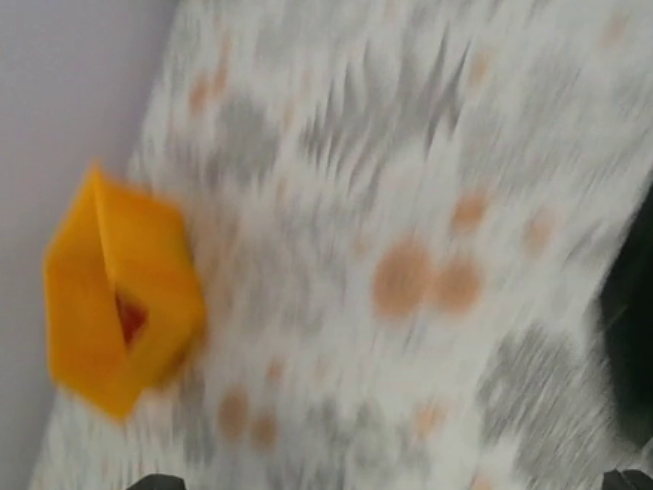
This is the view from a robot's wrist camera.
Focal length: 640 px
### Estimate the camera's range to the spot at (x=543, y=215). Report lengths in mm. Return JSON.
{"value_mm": 286}

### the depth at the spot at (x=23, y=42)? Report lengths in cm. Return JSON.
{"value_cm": 69.2}

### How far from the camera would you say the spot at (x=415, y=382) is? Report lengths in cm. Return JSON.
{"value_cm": 32.1}

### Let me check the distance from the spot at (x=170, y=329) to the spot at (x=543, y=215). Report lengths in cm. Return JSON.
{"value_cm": 29.3}

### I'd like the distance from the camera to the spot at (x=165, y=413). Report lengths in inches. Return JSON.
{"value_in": 20.6}

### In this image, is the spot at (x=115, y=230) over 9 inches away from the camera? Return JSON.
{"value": true}

